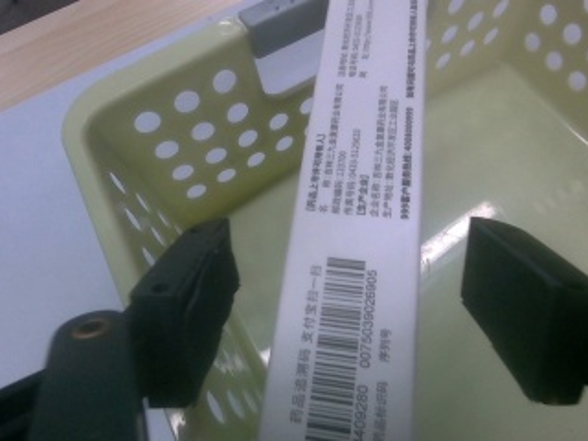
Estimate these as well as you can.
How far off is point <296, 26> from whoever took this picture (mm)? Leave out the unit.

143

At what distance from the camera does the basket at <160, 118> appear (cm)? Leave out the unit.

14.3

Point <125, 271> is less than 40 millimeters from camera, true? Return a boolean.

False

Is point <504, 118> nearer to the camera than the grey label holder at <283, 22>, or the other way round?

grey label holder at <283, 22>

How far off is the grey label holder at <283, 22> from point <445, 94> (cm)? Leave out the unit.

11.0

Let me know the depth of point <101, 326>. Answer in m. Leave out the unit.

0.066

